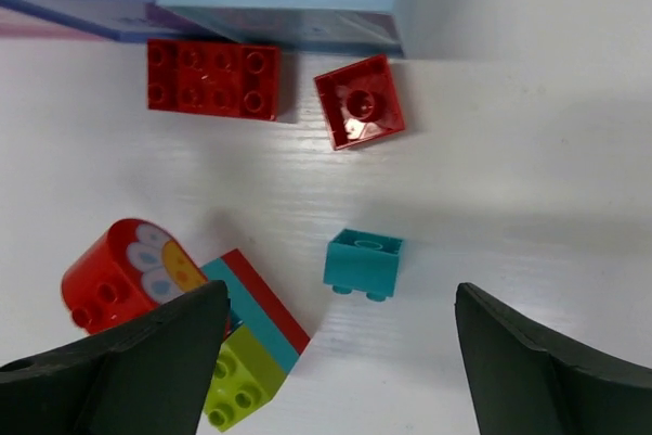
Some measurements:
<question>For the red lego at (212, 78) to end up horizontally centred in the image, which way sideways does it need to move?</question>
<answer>Right</answer>
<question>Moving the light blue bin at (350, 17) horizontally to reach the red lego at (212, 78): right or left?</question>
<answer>Left</answer>
